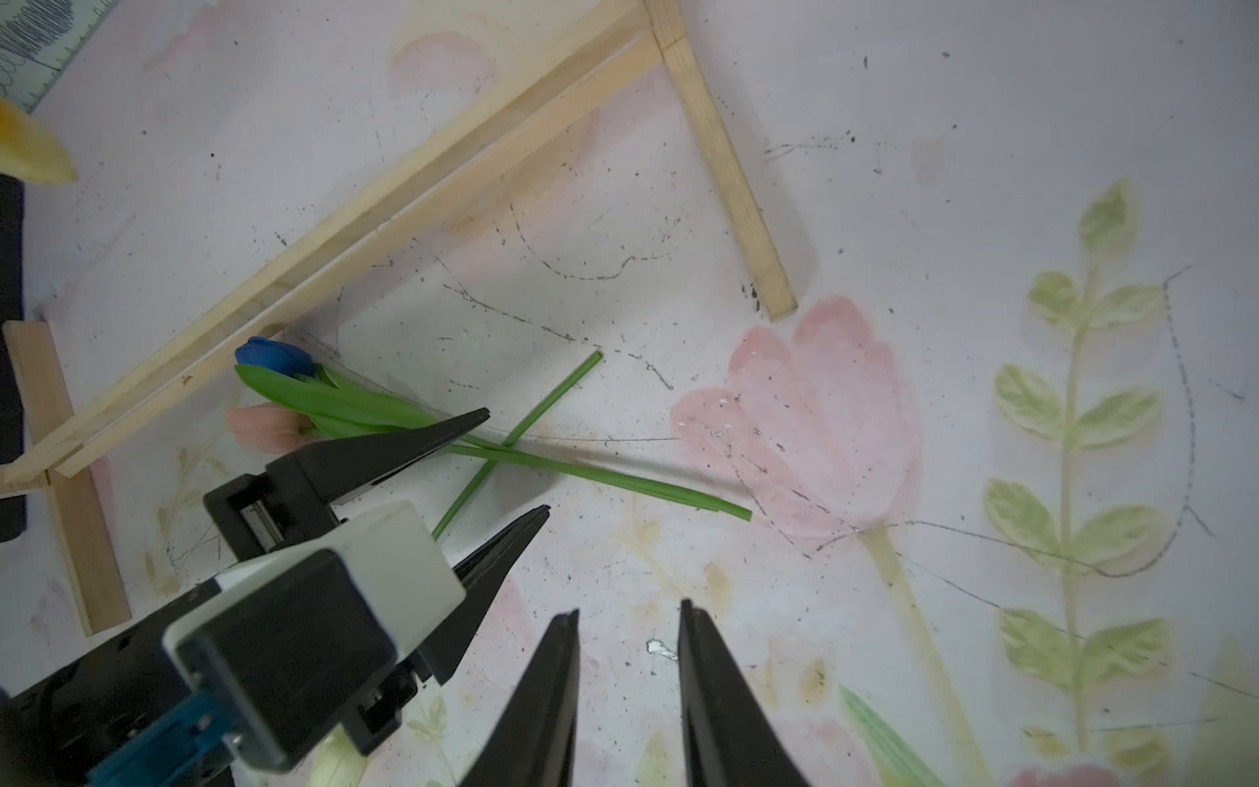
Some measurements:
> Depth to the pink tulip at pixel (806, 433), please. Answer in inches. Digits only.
8.2
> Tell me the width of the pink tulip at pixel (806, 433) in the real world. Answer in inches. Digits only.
3.7
